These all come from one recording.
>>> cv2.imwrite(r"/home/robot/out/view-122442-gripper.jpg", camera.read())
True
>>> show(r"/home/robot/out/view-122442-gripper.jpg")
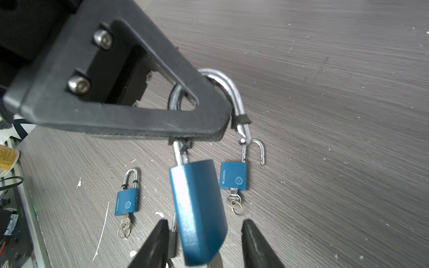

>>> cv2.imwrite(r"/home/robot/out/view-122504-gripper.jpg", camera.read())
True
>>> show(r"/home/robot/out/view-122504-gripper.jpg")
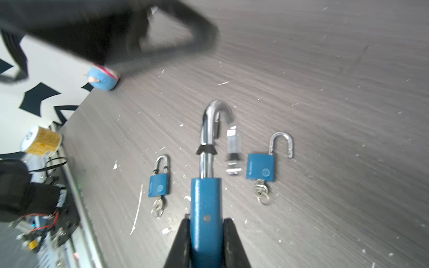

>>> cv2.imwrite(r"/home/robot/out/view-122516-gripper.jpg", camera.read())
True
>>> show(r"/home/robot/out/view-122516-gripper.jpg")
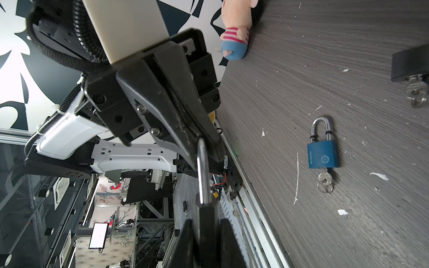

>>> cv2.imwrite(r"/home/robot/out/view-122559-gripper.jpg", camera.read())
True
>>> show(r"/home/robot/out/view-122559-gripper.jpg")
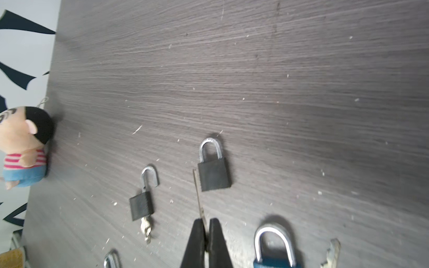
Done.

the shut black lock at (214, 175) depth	17.9cm
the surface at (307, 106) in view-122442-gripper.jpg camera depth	26.9cm
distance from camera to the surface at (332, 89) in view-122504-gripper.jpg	27.0cm
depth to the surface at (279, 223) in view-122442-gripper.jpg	21.7cm
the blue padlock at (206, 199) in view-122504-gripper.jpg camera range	7.5cm
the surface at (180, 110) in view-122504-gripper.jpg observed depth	37.2cm
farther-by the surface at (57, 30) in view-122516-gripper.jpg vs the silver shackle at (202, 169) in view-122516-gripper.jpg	6.3cm
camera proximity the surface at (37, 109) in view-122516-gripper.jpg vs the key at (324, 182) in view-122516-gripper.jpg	the key at (324, 182) in view-122516-gripper.jpg
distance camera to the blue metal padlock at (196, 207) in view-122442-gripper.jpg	7.4cm
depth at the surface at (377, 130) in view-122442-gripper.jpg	22.9cm
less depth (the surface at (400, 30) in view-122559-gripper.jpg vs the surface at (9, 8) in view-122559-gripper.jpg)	the surface at (400, 30) in view-122559-gripper.jpg
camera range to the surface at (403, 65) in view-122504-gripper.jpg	24.7cm
